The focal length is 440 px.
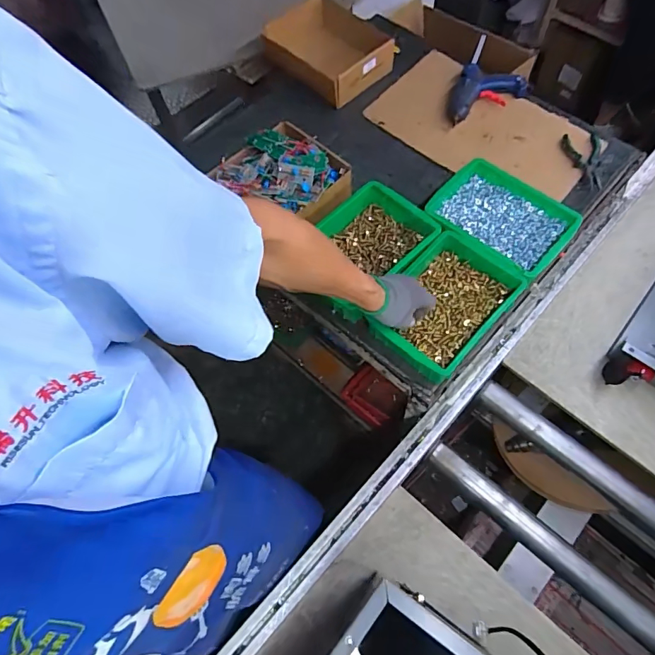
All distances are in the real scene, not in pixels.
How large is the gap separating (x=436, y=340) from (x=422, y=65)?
2.516 feet

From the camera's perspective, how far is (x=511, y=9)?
197.1cm

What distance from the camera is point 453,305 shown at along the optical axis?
30.41 inches

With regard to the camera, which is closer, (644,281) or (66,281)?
(66,281)

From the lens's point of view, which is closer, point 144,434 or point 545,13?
point 144,434

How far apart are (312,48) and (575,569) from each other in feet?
4.180

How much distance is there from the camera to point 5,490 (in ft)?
0.665

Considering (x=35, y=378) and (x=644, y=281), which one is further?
(x=644, y=281)

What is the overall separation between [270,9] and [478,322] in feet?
3.811

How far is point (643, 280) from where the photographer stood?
0.815m

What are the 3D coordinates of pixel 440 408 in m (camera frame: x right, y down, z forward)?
(0.195, 0.139, 0.729)

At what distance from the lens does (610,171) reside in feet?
2.963

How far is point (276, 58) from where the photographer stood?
109.6cm

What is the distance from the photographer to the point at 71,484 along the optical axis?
231mm

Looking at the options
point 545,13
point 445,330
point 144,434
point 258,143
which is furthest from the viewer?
point 545,13

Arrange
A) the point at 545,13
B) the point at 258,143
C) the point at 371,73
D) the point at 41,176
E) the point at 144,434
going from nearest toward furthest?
1. the point at 41,176
2. the point at 144,434
3. the point at 258,143
4. the point at 371,73
5. the point at 545,13

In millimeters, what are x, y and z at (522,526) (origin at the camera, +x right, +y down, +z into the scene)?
(304, 310, 641)

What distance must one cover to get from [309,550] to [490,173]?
2.513 feet

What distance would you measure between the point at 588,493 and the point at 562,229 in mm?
507

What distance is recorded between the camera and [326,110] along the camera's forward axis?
1086 millimetres

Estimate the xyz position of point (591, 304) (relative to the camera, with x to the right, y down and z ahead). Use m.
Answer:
(0.502, -0.041, 0.801)

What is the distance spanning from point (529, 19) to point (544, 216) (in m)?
1.638

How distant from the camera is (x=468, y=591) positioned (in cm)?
59.7
